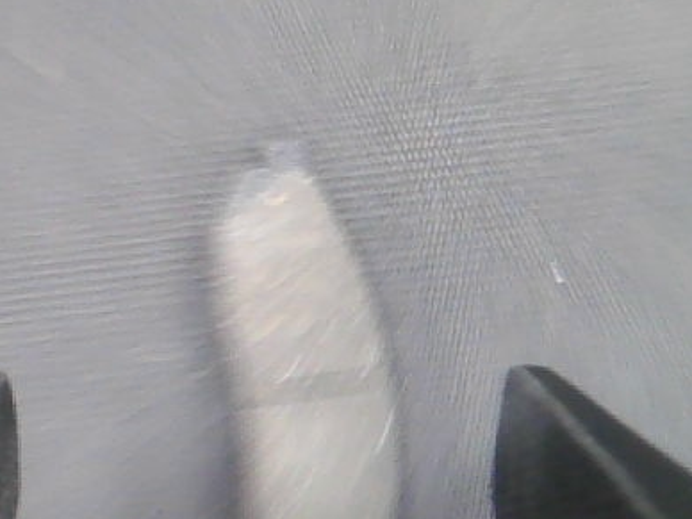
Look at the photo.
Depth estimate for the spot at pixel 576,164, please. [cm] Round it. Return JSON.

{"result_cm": 23}

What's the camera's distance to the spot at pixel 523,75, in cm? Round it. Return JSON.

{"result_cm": 23}

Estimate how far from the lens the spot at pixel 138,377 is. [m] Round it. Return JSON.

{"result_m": 0.22}

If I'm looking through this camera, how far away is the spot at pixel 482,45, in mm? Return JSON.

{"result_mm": 232}

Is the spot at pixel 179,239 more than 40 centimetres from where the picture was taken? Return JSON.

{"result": false}

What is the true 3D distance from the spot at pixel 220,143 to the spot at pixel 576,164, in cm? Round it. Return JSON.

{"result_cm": 9}

